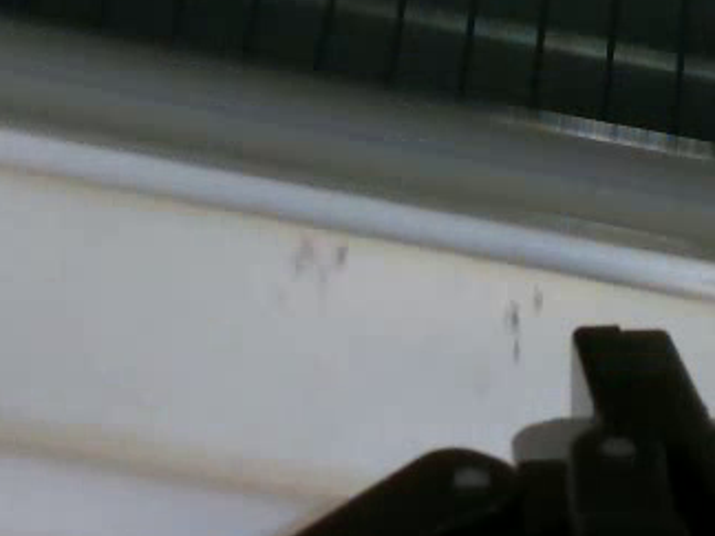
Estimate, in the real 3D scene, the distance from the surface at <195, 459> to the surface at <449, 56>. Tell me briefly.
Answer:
0.172 meters
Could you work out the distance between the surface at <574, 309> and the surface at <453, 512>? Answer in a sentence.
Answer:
That's roughly 0.339 meters.
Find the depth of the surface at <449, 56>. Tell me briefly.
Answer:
Roughly 0.486 meters from the viewpoint.
